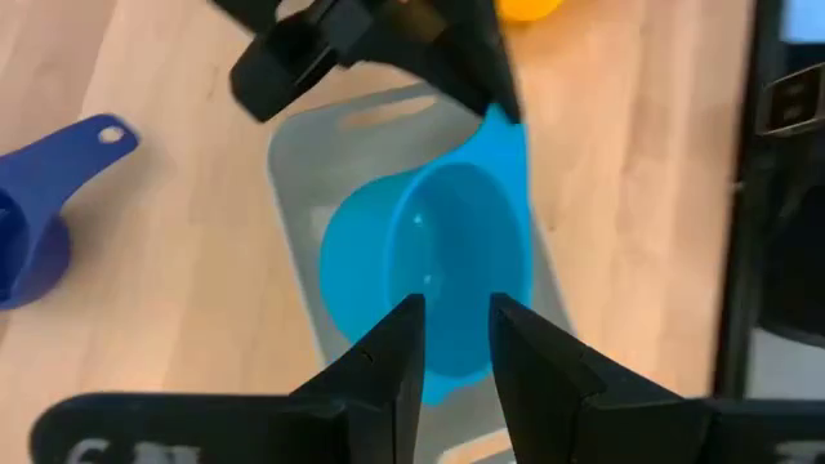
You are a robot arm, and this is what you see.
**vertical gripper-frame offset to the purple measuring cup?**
Up 1.2 centimeters

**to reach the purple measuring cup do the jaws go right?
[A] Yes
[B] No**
[B]

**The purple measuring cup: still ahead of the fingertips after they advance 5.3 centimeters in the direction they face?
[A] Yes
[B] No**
[A]

